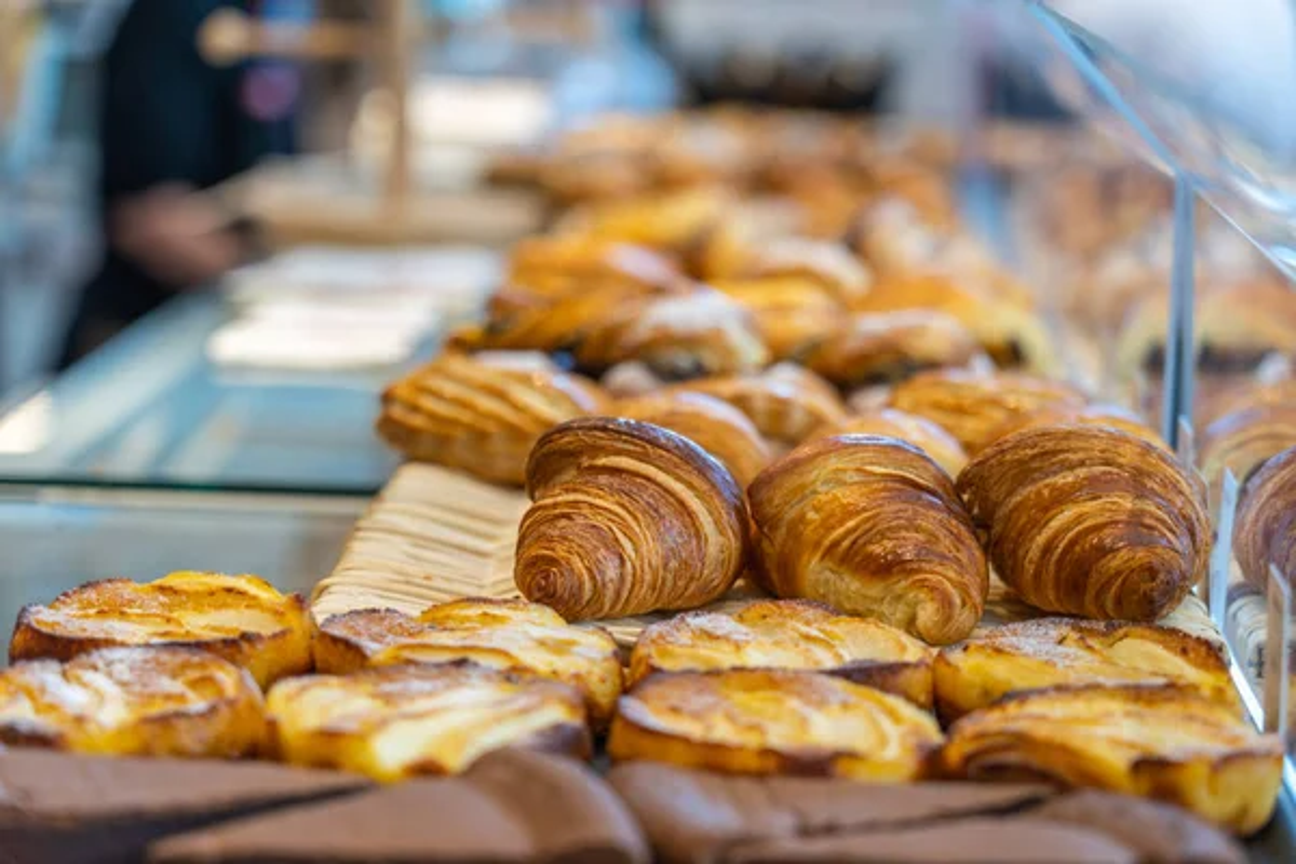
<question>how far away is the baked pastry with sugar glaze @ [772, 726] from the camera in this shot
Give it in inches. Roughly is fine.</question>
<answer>32 inches</answer>
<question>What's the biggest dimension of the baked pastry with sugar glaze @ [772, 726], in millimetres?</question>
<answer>100 millimetres</answer>
